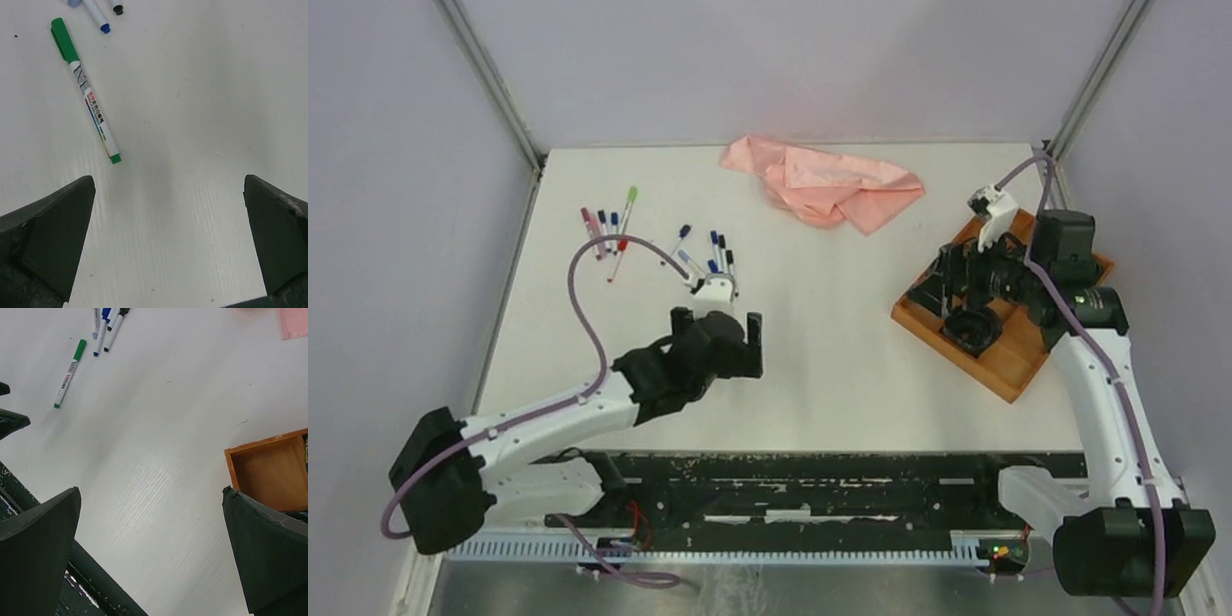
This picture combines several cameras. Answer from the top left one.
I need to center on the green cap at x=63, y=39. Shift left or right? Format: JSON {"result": "left"}
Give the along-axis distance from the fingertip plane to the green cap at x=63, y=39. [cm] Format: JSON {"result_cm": 14.6}
